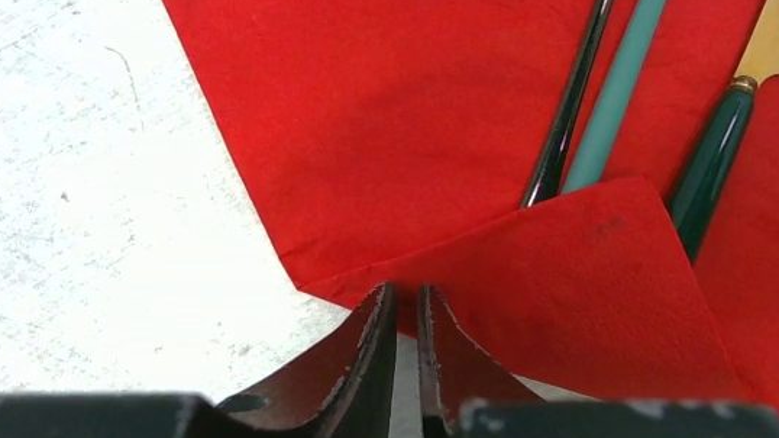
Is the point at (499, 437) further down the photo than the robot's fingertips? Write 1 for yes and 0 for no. 1.
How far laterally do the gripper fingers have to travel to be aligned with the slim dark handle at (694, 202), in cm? About 7.5 cm to the right.
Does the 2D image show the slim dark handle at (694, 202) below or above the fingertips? In the 2D image, the slim dark handle at (694, 202) is above the fingertips.
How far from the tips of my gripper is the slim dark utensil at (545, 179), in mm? About 48 mm straight-line.
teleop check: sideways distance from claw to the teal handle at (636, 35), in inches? Around 2.4 in to the right.
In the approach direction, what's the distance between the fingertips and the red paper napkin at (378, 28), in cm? Estimated 6.1 cm.
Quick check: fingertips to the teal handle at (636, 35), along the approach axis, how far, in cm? Roughly 5.9 cm.
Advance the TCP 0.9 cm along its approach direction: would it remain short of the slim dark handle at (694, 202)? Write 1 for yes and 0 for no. 1
